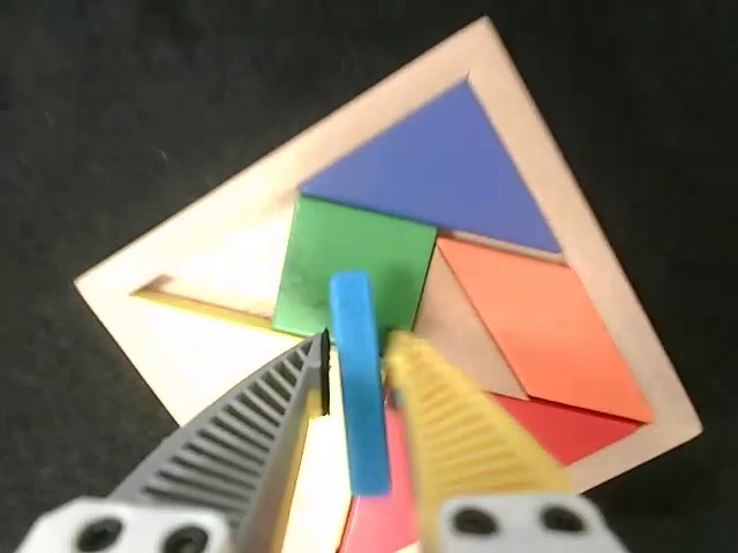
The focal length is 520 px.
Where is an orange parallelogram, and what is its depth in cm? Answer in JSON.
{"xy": [541, 333], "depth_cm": 13.5}
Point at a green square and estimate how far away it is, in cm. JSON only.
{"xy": [346, 237], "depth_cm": 13.0}
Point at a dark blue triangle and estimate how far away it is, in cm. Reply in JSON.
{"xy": [444, 173], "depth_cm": 12.8}
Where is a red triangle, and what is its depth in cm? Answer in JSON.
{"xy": [578, 432], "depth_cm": 14.1}
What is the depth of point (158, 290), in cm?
14.2
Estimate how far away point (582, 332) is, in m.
0.135
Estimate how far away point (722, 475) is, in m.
0.150
